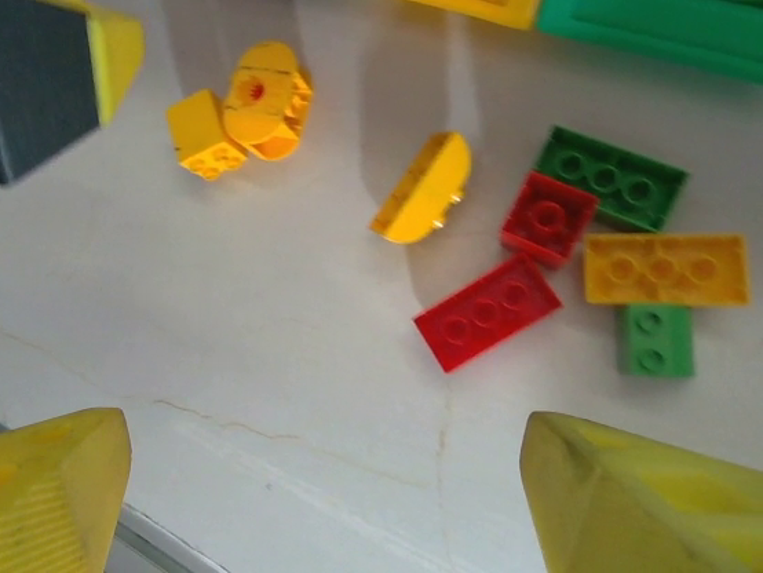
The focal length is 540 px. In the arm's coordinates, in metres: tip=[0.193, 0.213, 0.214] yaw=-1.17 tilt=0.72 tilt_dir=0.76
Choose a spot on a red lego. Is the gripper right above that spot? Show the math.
Red lego: pixel (510, 298)
Going straight down, the gripper lands at: (437, 380)
Gap right in the picture ≈ 0.038 m
Gap up in the picture ≈ 0.040 m
Picture right, in the arm's axes = (cos(yaw), sin(yaw)) = (cos(-1.17), sin(-1.17)) = (0.390, -0.921)
Picture up, in the arm's axes = (-sin(yaw), cos(yaw)) = (0.921, 0.390)
Move = gap right * picture right + gap up * picture up = 0.038 * (0.390, -0.921) + 0.040 * (0.921, 0.390) = (0.052, -0.019) m
New position = tip + move = (0.193, 0.213) + (0.052, -0.019) = (0.245, 0.194) m
Length of the move = sqrt(0.052^2 + (-0.019)^2) = 0.055 m
Lined up (within 0.02 m)? 0.055 >= 0.02, so no
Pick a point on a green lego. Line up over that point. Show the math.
Green lego: pixel (657, 331)
Going straight down, the gripper lands at: (437, 380)
Gap right in the picture ≈ 0.097 m
Gap up in the picture ≈ 0.024 m
Picture right, in the arm's axes = (cos(yaw), sin(yaw)) = (cos(-1.17), sin(-1.17)) = (0.390, -0.921)
Picture up, in the arm's axes = (-sin(yaw), cos(yaw)) = (0.921, 0.390)
Move = gap right * picture right + gap up * picture up = 0.097 * (0.390, -0.921) + 0.024 * (0.921, 0.390) = (0.060, -0.080) m
New position = tip + move = (0.193, 0.213) + (0.060, -0.080) = (0.253, 0.133) m
Length of the move = sqrt(0.060^2 + (-0.080)^2) = 0.100 m
Lined up already (within 0.02 m)? 0.100 >= 0.02, so no
